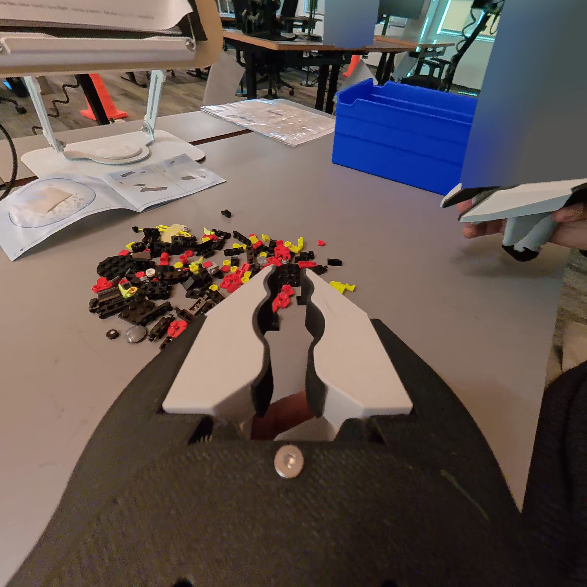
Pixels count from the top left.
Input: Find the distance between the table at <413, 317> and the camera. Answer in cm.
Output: Around 23.8 centimeters.
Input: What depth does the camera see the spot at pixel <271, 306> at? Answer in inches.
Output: I'd estimate 4.0 inches.
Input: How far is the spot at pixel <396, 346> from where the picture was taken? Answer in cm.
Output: The spot at pixel <396, 346> sits about 8.3 centimeters away.
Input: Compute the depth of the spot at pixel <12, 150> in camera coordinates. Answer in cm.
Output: About 30.6 centimeters from the camera.
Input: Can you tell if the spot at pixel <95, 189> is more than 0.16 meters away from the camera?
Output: Yes.
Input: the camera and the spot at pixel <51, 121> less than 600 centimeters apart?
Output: Yes.
